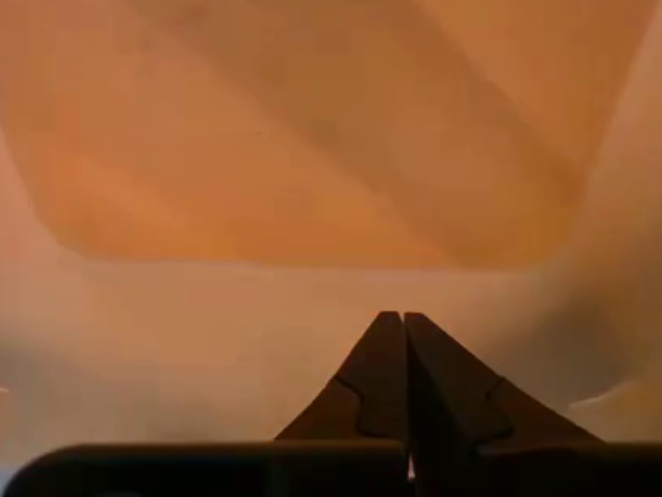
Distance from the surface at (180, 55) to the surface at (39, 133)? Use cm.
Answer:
4.5
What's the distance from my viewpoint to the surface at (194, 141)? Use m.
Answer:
0.134
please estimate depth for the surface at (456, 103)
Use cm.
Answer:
12.3
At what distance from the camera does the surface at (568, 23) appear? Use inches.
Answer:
4.3
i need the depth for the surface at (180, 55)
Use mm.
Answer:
121
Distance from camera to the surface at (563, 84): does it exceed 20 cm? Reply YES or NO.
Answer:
NO
